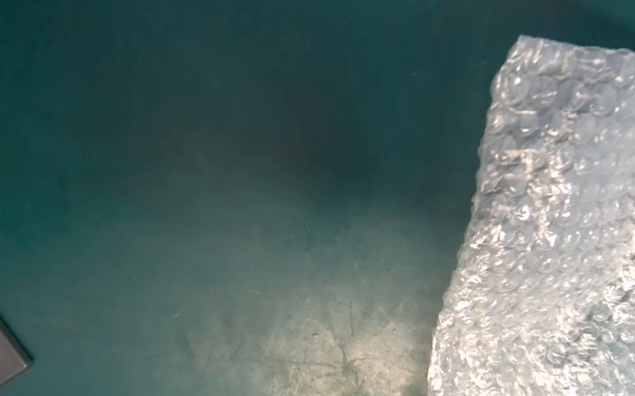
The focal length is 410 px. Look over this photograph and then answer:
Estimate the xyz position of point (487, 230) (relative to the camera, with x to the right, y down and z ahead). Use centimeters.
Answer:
(7.4, 1.3, 17.1)

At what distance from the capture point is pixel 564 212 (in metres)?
0.165

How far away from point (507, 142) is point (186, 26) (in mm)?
134

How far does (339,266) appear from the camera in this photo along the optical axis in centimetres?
17.9

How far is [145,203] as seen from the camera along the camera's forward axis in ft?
0.592

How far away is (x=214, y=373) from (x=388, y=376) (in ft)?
0.259

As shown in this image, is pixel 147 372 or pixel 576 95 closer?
pixel 576 95

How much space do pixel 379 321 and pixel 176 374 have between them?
0.094 m

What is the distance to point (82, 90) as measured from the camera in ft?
0.575

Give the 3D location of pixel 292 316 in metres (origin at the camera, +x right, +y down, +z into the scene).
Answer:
(-0.010, 0.049, 0.184)

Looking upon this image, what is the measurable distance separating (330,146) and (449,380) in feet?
0.371

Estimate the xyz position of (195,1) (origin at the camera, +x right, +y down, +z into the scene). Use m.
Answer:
(-0.045, -0.070, 0.168)

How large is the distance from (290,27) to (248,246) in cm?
8.5

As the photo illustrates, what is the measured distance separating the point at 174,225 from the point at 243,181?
0.112ft

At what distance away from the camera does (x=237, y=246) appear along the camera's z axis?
0.593 ft

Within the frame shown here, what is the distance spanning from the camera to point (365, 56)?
0.546 feet

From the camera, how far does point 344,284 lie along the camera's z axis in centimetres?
18.1

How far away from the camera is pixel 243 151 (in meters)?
0.175

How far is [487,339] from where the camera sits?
0.582ft

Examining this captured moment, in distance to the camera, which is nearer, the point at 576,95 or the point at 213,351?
the point at 576,95
